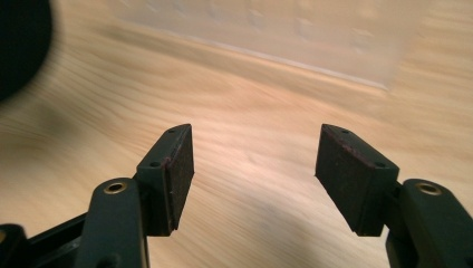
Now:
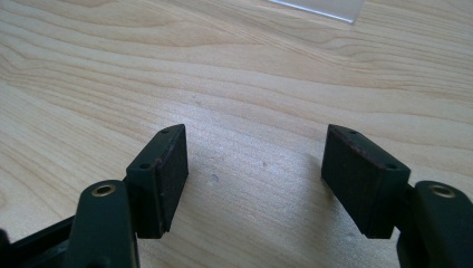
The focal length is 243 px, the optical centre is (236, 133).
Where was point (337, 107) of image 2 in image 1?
hidden
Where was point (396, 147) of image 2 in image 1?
hidden
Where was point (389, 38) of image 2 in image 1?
[423, 103]
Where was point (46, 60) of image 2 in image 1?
[137, 121]
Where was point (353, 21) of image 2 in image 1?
[387, 88]
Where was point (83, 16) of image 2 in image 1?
[162, 85]
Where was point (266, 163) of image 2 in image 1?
[307, 216]
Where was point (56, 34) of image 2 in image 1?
[144, 100]
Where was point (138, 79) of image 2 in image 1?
[204, 138]
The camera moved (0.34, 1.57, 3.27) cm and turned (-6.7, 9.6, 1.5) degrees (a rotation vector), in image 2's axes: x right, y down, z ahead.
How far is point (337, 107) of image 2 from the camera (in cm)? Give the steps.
Match in image 1: hidden, so can't triangulate
Depth by eye ≈ 13.3 cm
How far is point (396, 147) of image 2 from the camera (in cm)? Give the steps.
Match in image 1: hidden, so can't triangulate
Depth by eye ≈ 12.1 cm
